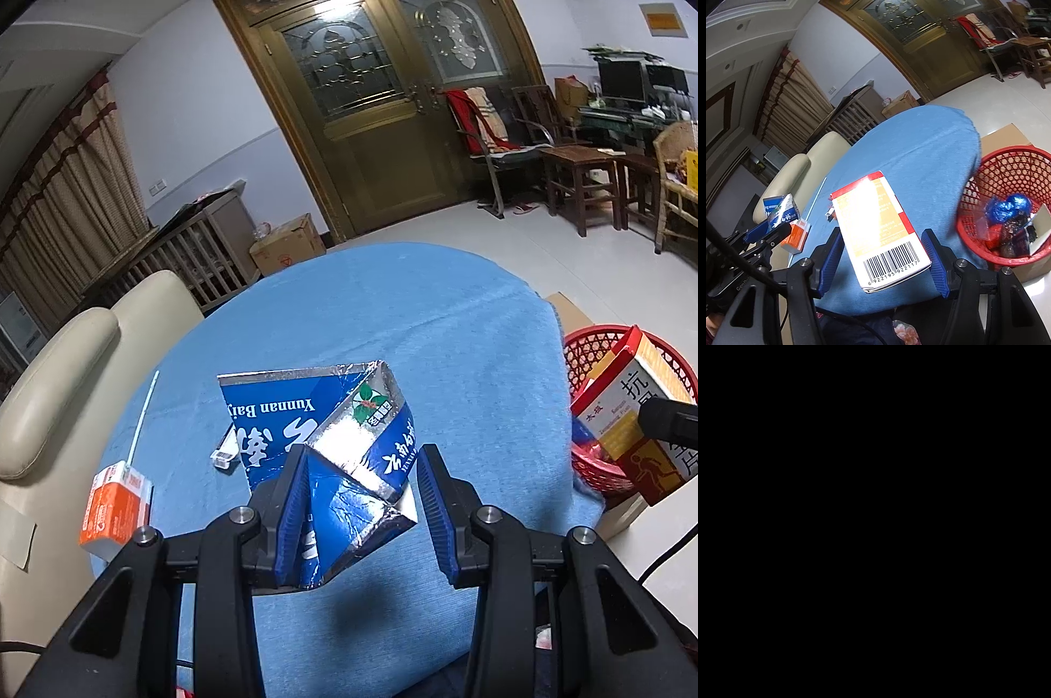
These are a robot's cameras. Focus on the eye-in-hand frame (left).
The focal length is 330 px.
Prompt: Need depth of the crushed blue carton located at (329, 457) from the camera. Measure in cm.
Response: Roughly 11cm.

Prompt: From the camera's point of view, is point (337, 608) or point (553, 281) farther away?
Response: Point (553, 281) is farther.

Prompt: Give the depth of point (86, 472) relative to the camera. Measure in cm.
Response: It's 50cm away.

Prompt: Let me know the depth of point (562, 184). Measure in cm.
Response: 156cm.

Prompt: What depth does the camera see point (417, 137) at, in cm?
Response: Looks like 219cm.

Prompt: How far from the camera would you say point (438, 141) is, in cm?
Response: Maybe 220cm.

Prompt: Checking: how far is the crushed blue carton located at (329, 457) from point (244, 109), in cm?
Response: That's roughly 279cm.

